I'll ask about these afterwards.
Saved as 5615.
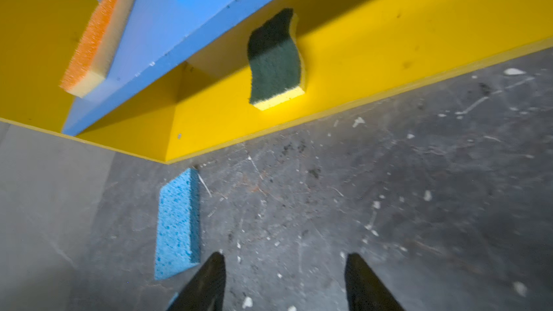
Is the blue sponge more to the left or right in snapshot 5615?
Left
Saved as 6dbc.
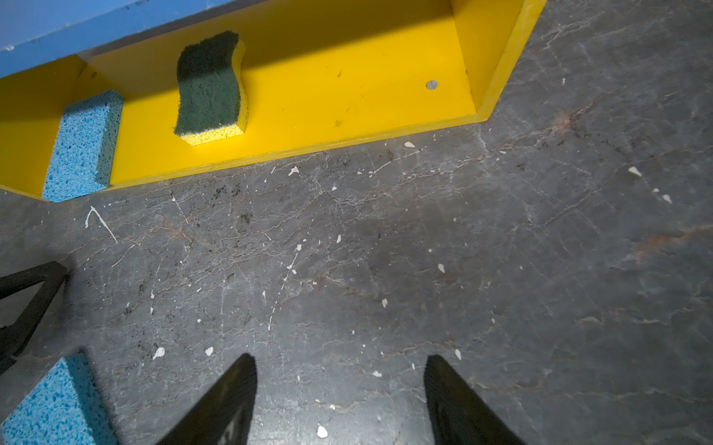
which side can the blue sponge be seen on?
Left
